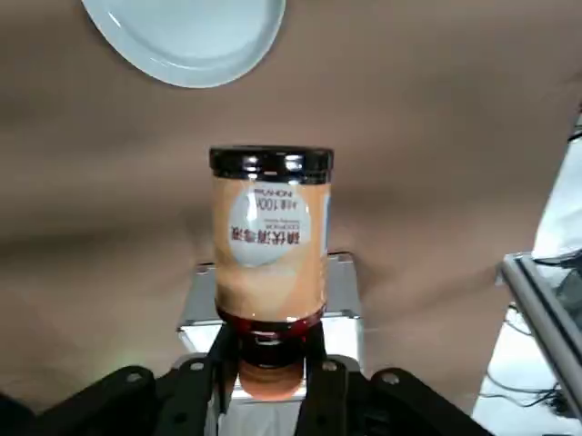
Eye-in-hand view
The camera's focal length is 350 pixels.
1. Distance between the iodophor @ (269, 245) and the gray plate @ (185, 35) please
Straight line: 0.317 meters.
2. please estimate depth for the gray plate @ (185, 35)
Approximately 0.345 meters.
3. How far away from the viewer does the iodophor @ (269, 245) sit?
Close to 0.113 meters.
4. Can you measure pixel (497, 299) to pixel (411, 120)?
0.396 meters or so.
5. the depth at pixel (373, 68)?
It's roughly 0.366 meters from the lens.
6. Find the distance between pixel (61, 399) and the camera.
Around 0.918 meters.
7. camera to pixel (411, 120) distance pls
0.402 meters from the camera.
